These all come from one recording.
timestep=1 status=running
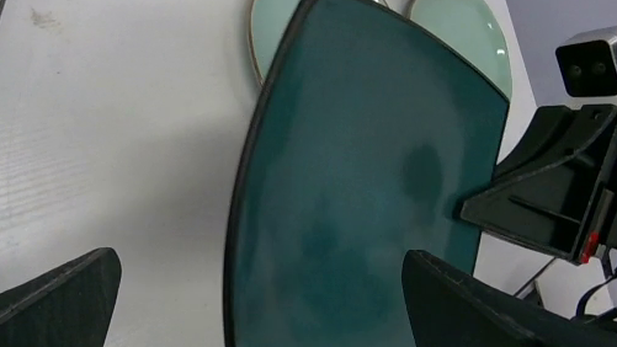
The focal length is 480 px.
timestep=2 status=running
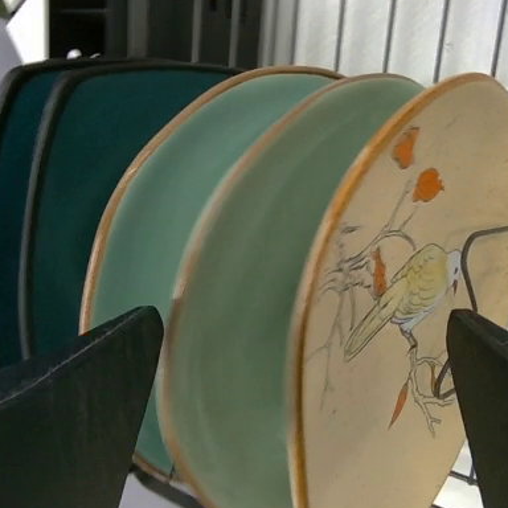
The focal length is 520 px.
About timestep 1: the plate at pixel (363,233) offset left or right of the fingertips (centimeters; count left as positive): -4.3
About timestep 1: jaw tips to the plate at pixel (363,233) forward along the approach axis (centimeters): 4.4
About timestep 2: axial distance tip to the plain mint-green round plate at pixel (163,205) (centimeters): 3.9
